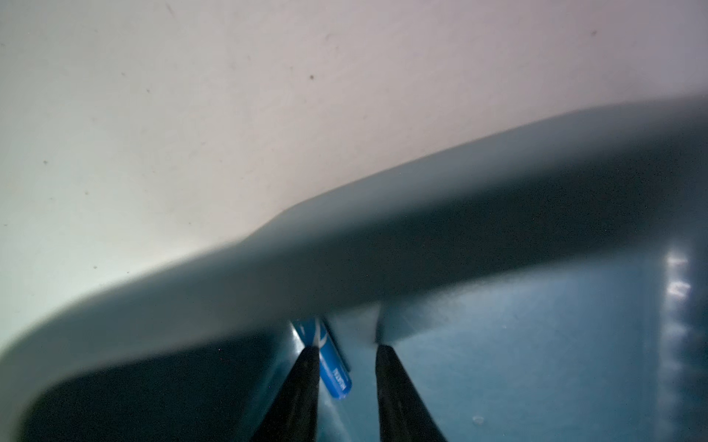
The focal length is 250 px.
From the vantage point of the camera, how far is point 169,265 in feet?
0.339

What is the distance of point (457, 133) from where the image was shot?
6.9cm

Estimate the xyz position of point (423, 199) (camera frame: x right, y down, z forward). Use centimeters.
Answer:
(2.3, -0.5, 7.7)

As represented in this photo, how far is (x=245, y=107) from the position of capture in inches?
2.93

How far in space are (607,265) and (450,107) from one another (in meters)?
0.066

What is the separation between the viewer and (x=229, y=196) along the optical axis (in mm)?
87

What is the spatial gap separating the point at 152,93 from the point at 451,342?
12.9 centimetres

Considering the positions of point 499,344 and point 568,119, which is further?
point 499,344

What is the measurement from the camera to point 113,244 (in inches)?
4.05

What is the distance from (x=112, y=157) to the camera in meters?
0.087

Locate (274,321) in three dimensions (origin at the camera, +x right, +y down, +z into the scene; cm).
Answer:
(-3.2, 4.0, 10.3)

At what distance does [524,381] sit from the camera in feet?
0.313

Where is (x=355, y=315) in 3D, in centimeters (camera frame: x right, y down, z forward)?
(0.2, 3.5, 9.6)

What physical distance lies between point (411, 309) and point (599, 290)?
0.192 ft

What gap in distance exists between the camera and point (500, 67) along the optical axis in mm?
62

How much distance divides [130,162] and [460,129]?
0.110 m

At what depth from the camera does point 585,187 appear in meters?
0.070

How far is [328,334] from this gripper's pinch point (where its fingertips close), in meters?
0.012

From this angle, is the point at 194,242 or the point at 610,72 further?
the point at 194,242

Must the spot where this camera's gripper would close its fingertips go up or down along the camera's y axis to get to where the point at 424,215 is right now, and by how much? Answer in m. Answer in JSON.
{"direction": "up", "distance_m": 0.051}

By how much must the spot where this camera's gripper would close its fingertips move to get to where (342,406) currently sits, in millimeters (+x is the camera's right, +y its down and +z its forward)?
(-4, 33, 22)

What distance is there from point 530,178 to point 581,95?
0.070 ft

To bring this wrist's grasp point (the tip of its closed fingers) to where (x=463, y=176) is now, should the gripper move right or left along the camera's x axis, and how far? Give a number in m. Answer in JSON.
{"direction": "right", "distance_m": 0.033}

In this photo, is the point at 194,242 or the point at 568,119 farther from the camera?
the point at 194,242

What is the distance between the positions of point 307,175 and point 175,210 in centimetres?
5.4
